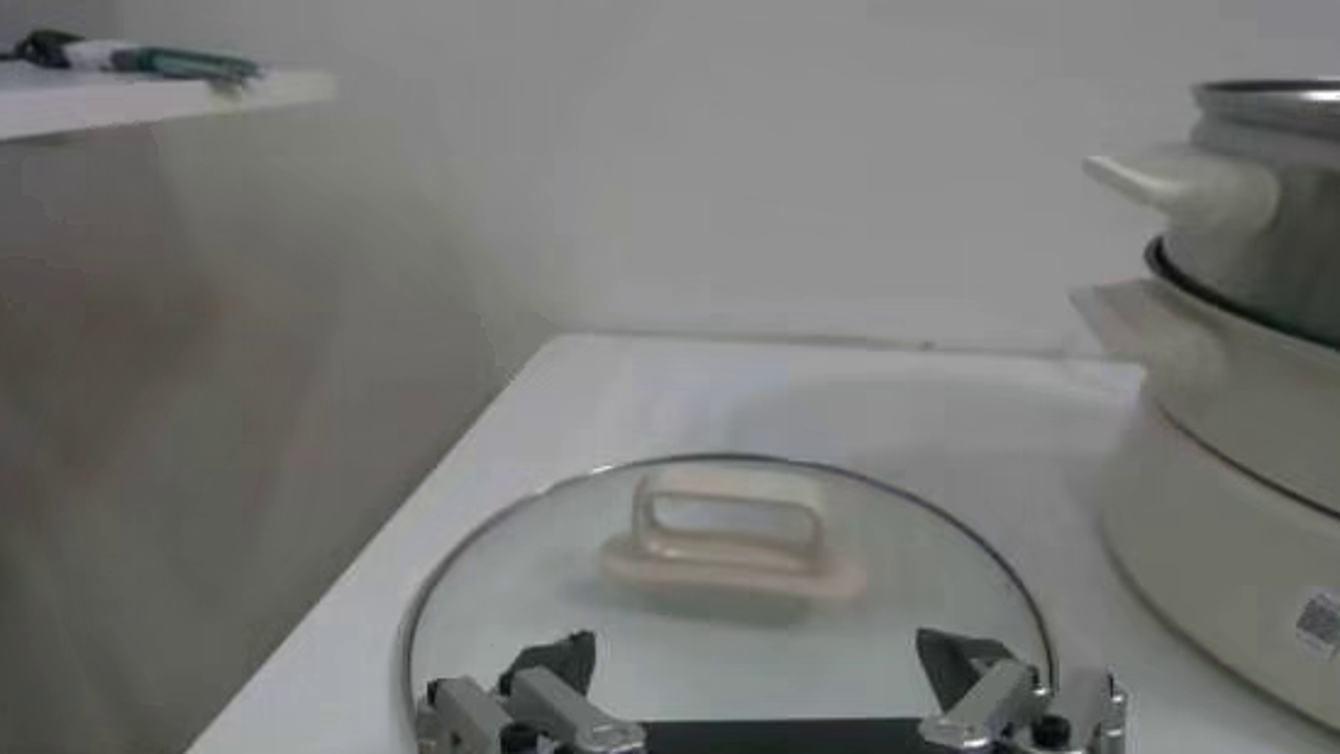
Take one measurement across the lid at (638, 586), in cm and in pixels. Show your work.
Physical size ≈ 28.3 cm
Endpoints: (425, 586), (1021, 586)
Apparent size = 1021 - 425 = 596 px
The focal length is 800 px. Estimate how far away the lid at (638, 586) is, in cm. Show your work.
Distance = focal length * physical size / apparent size = 800 * 28.3 / 596 = 38.0 cm
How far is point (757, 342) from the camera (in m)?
0.675
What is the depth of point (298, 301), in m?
0.724
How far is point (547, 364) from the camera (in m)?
0.634
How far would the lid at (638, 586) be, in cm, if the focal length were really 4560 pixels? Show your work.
Distance = focal length * physical size / apparent size = 4560 * 28.3 / 596 = 216.5 cm
